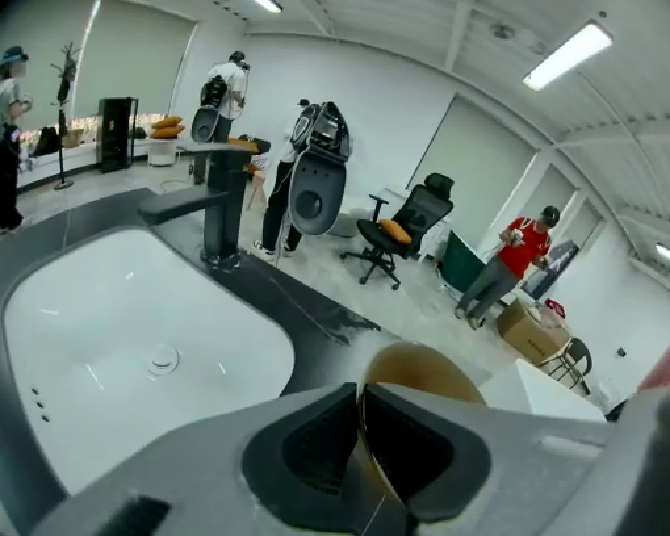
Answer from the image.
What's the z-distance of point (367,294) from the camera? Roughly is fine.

Roughly 172 centimeters from the viewpoint.

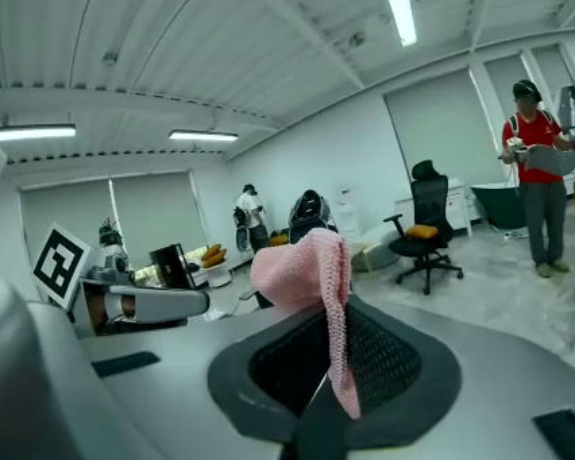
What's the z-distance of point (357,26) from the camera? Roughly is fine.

Roughly 147 centimeters from the viewpoint.

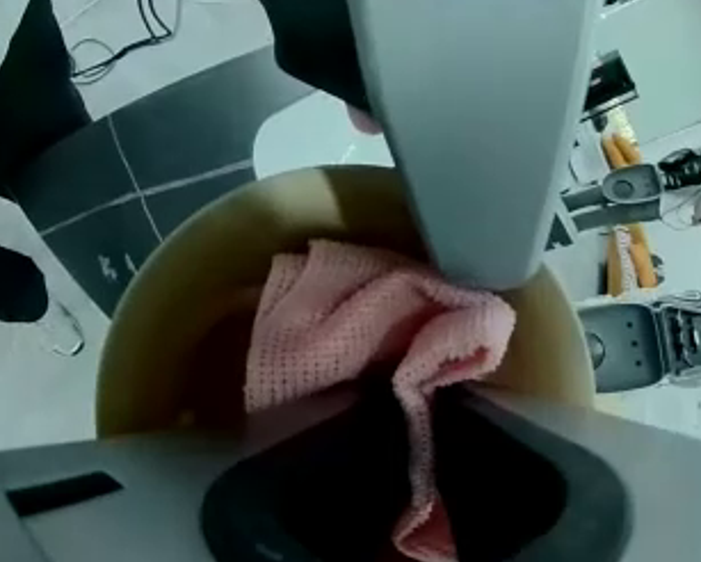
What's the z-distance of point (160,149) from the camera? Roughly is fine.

Roughly 32 centimeters from the viewpoint.

